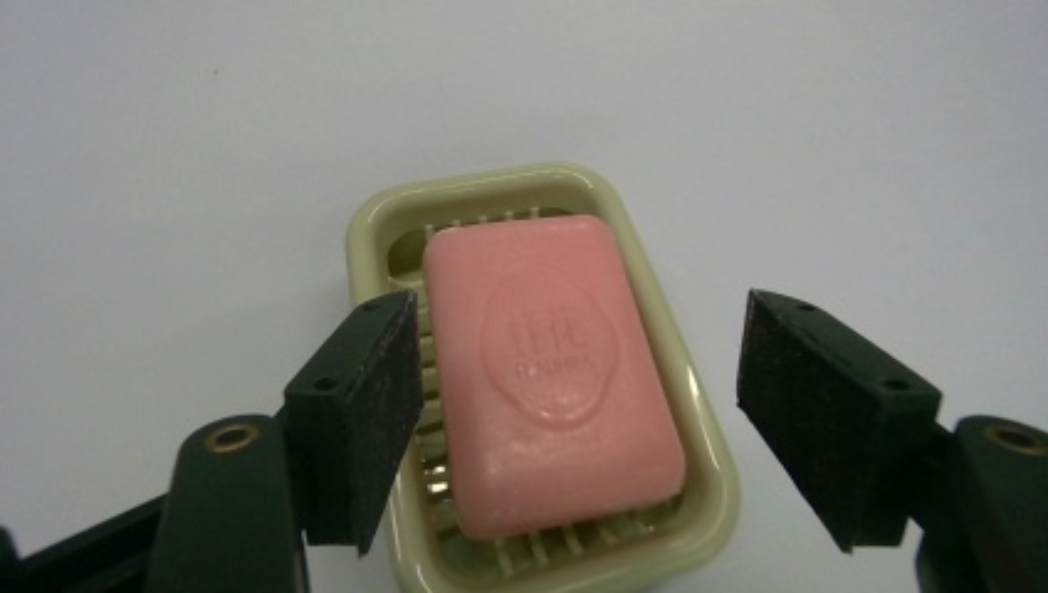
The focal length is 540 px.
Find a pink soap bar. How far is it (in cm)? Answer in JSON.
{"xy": [564, 455], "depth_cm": 11.9}
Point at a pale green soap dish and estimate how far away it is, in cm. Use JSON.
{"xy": [616, 552], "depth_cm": 12.3}
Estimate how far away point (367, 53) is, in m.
0.238
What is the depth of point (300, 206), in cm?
19.6
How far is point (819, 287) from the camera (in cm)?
19.6
